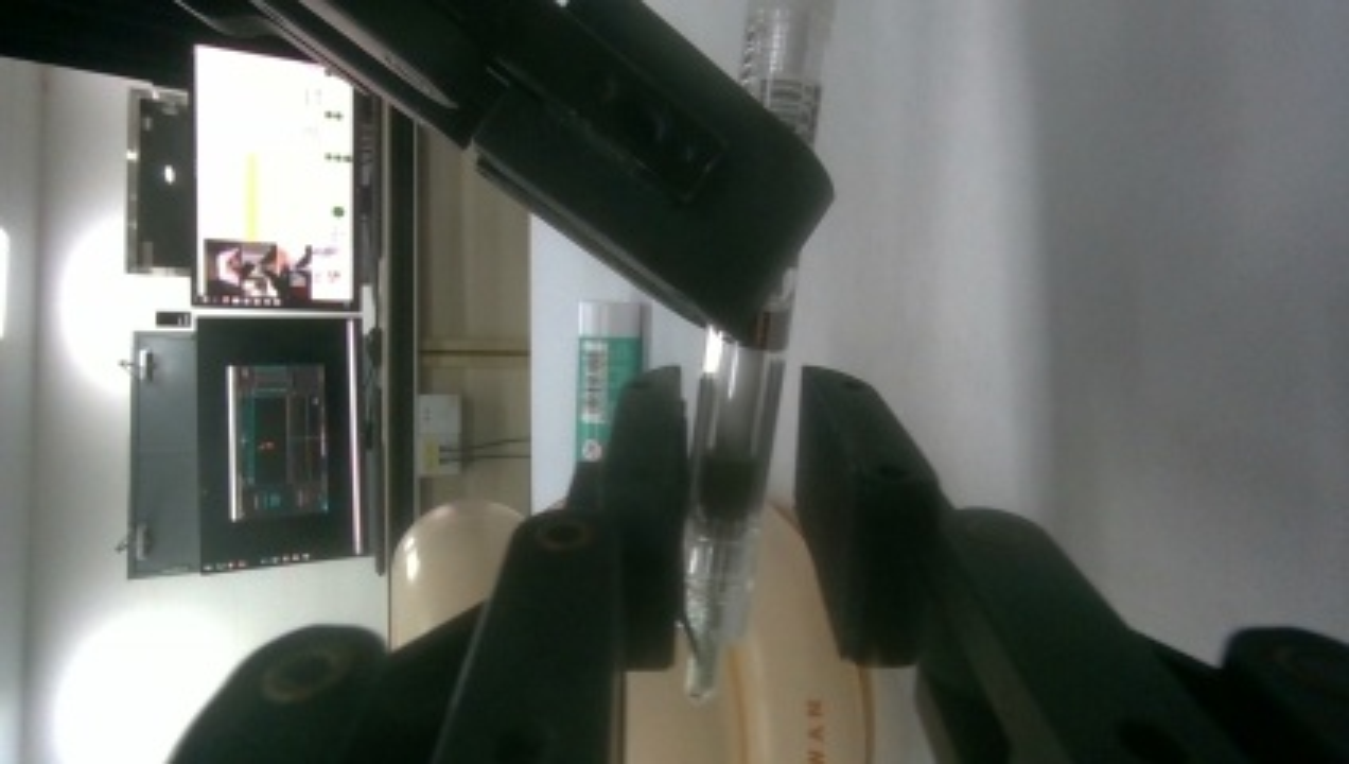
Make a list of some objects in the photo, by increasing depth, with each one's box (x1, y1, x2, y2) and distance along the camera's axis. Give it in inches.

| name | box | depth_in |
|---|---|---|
| green glue stick | [576, 299, 646, 462] | 10.9 |
| black computer monitor | [191, 45, 375, 312] | 67.8 |
| black computer monitor | [197, 315, 372, 573] | 68.9 |

